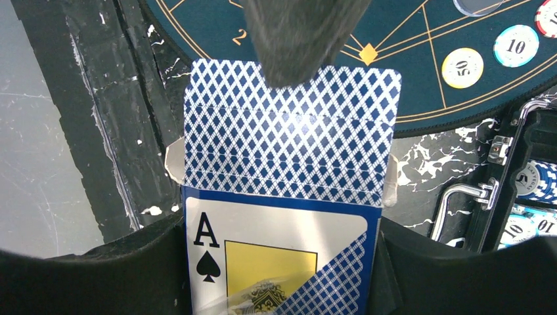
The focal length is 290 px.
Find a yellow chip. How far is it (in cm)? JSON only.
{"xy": [463, 63], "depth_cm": 29.2}
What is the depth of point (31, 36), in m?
0.35
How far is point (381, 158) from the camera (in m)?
0.08
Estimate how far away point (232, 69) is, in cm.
8.3
